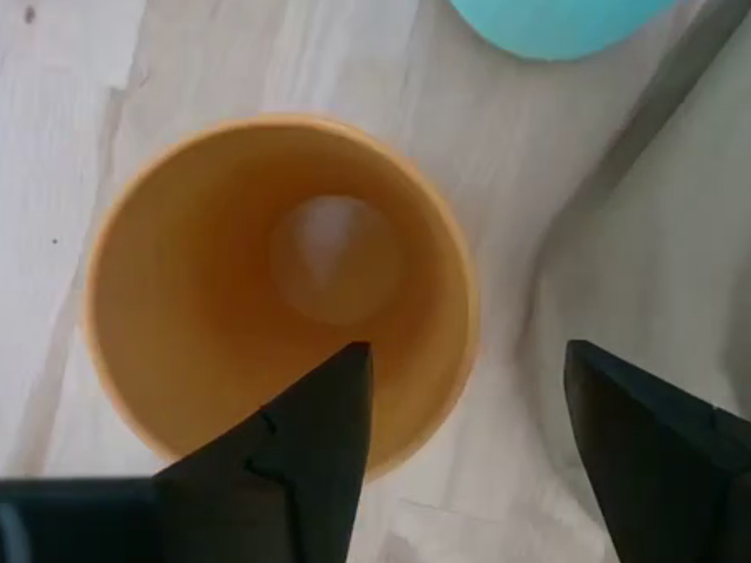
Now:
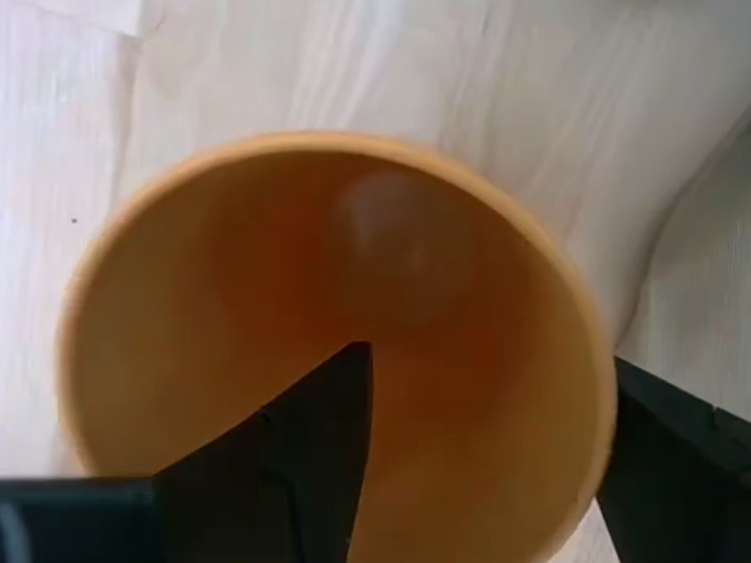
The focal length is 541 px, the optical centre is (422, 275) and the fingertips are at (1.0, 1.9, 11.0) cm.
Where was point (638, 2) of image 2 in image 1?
[515, 71]
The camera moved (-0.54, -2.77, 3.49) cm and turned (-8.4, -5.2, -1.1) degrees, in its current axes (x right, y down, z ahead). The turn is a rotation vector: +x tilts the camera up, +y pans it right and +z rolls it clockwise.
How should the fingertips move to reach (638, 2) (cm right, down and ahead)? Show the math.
In image 1: (515, 71)
Lens distortion: small
Without the rotation = (515, 71) rotated by (8.4, 5.2, 1.1) degrees = (580, -29)
Parallax in x = 580 - 638 = -58 px
Pixels from centre = 580 - 422 = 158 px
Depth = (focal length * move right - pixels from centre * move ahead) / parallax = (541 * (-0.54) - 158 * 3.49) / (-58) = (-292.14 - 551.42) / (-58) = -843.56 / (-58) = 14.5 cm
Right of the camera = (x - centre x) * depth / focal length = (638 - 422) * 14.5 / 541 = 5.8 cm
Down from the camera = (y - centre y) * depth / focal length = (2 - 275) * 14.5 / 541 = -7.3 cm
Offset = (right, down, depth) - fingertips = (5.8, -7.3, 14.5) - (1.0, 1.9, 11.0) = (4.8, -9.2, 3.5) cm
Between the fingers? no
